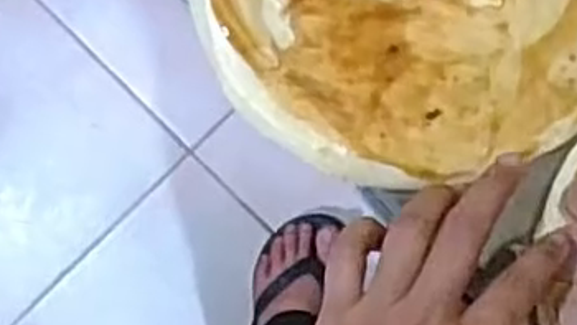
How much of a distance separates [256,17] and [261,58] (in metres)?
0.019

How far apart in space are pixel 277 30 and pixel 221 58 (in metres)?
0.028

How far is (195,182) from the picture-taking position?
1326mm

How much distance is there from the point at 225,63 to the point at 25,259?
91.7 centimetres

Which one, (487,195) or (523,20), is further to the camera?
(523,20)

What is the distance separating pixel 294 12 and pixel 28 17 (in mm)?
932

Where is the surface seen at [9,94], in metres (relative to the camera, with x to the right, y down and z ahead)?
(-0.339, -0.084, 1.352)

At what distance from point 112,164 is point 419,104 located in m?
0.897

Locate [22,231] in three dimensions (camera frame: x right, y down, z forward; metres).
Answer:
(-0.318, 0.082, 1.345)

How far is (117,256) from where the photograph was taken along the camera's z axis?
52.67 inches

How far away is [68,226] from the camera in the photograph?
1.343 m

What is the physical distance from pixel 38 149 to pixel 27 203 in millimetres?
67

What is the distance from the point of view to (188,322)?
1322 mm

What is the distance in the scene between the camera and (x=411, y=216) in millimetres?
441

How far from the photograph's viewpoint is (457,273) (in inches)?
17.09

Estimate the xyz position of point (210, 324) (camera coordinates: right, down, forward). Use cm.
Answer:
(-9.2, 19.3, 131.8)

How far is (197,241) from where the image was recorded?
1.327 meters

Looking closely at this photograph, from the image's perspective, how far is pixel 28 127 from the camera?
1.351 m

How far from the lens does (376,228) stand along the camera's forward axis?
0.452 metres

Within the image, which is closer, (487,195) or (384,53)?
(487,195)
